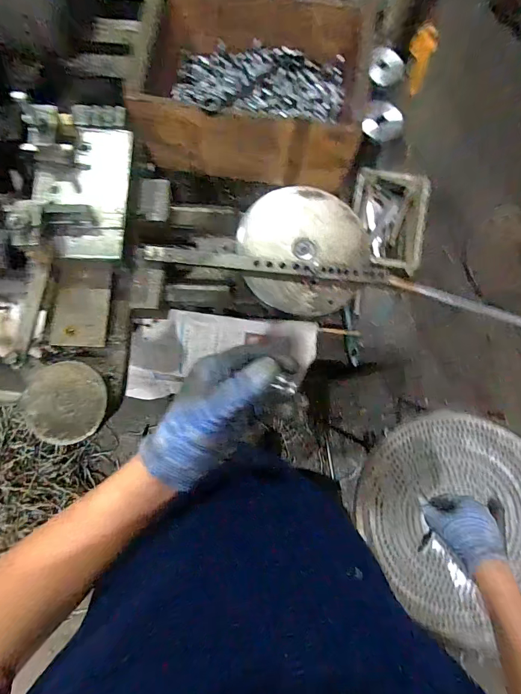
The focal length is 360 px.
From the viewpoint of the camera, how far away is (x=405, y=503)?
66.2 centimetres

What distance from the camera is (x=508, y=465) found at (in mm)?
668

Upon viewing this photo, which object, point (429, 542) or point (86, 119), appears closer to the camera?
point (86, 119)

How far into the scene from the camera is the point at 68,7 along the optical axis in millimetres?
579

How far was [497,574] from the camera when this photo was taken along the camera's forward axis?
44.9cm

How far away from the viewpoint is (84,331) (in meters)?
0.474

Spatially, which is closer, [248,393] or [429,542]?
[248,393]

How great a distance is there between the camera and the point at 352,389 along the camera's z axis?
25.99 inches

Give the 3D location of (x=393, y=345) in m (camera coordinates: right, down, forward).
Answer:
(0.240, -0.003, 0.658)

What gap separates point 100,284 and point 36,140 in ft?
0.589

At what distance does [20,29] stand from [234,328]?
0.557m

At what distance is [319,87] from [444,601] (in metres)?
0.922

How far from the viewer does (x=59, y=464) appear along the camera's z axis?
3.926 ft

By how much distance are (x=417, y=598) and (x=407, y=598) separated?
0.019 metres

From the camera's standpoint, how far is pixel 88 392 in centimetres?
44.1

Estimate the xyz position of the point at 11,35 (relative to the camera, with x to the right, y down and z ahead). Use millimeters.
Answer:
(-374, -470, 546)

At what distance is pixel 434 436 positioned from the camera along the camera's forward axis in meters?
0.676

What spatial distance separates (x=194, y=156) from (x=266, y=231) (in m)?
0.228

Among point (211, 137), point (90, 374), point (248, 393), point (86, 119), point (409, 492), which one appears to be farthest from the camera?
point (409, 492)

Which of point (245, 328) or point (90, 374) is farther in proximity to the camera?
point (245, 328)

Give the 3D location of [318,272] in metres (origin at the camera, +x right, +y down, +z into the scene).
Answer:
(0.080, -0.102, 0.500)

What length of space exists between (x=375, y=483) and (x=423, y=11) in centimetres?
84.8

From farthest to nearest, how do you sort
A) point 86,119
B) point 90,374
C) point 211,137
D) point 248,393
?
point 211,137 > point 86,119 > point 90,374 > point 248,393
